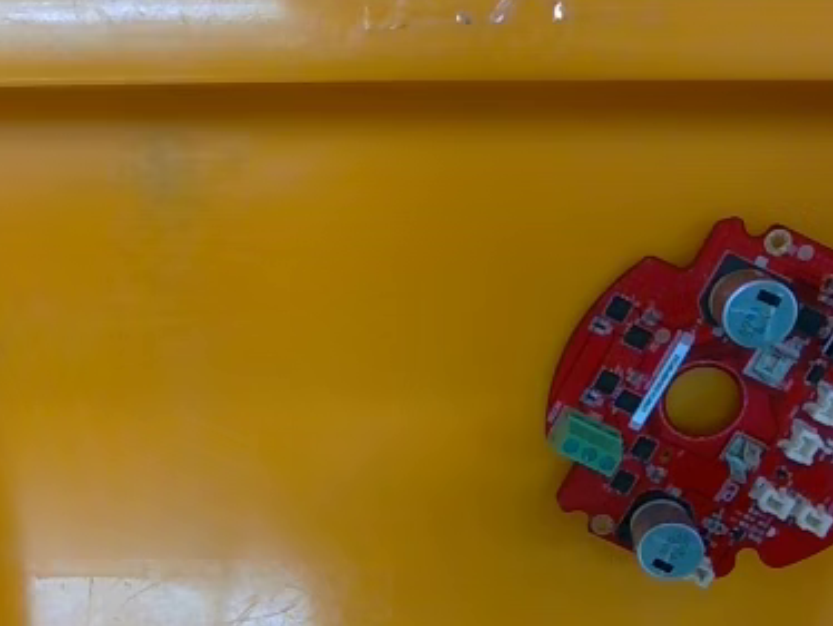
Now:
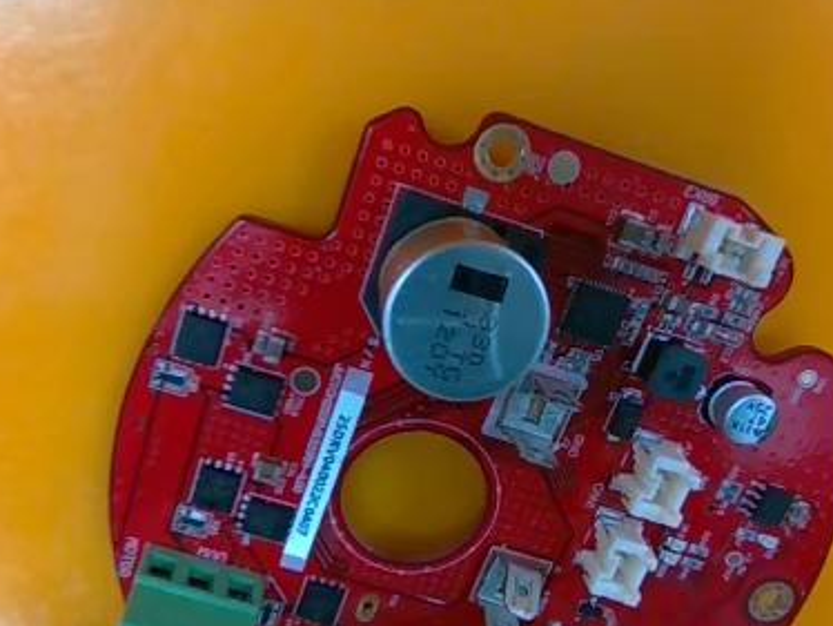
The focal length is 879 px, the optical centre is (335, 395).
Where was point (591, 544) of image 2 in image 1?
[788, 436]
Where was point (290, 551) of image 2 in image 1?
[635, 419]
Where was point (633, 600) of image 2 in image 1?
[808, 461]
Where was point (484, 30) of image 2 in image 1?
[777, 185]
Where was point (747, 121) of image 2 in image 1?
out of view
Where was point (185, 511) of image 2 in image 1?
[588, 391]
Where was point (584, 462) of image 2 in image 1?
[791, 393]
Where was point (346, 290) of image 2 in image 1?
[691, 295]
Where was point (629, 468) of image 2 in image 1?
[814, 399]
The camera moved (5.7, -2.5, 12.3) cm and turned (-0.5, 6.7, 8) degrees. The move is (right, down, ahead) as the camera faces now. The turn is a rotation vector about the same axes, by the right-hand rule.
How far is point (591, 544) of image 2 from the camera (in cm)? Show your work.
Match in image 1: (788, 436)
Lens distortion: small
With the camera's turn undone = (788, 436) rotated by (0.5, -6.7, -8) degrees = (666, 373)
Disparity in y = 373 − 544 = -171 px
Pixels from centre = 373 − 395 = -22 px
Depth = (focal length × move down − pixels from centre × move ahead) ÷ disparity = (879 × (-2.5) − (-22) × 12.3) ÷ (-171) = (-2197.5 − (-270.6)) ÷ (-171) = -1926.9 ÷ (-171) = 11.3 cm
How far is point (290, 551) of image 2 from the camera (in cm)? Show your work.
Match in image 1: (635, 419)
Lens distortion: small
With the camera's turn undone = (635, 419) rotated by (0.5, -6.7, -8) degrees = (524, 377)
Disparity in x = 524 − 290 = 234 px
Pixels from centre = 524 − 335 = 189 px
Depth = (focal length × move right − pixels from centre × move ahead) ÷ disparity = (879 × 5.7 − 189 × 12.3) ÷ 234 = (5010.3 − 2324.7) ÷ 234 = 2685.6 ÷ 234 = 11.5 cm
